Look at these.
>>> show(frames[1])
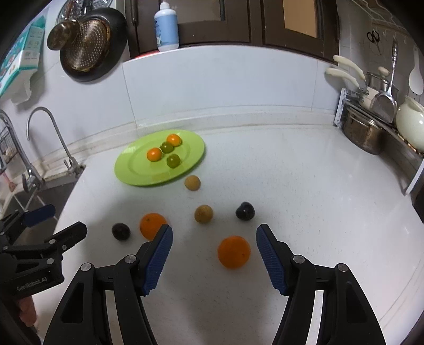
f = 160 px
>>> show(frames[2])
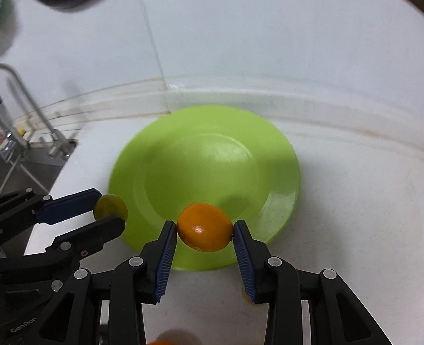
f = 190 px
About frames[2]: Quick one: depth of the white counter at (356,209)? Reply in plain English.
Seen from the camera, the white counter at (356,209) lies at a depth of 16.1 centimeters.

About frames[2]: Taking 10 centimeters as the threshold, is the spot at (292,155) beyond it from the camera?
yes

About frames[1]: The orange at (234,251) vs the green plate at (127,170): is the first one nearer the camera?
yes

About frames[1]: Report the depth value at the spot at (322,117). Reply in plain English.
The picture puts the spot at (322,117) at a depth of 47.2 centimeters.

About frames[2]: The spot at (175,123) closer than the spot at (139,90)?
yes

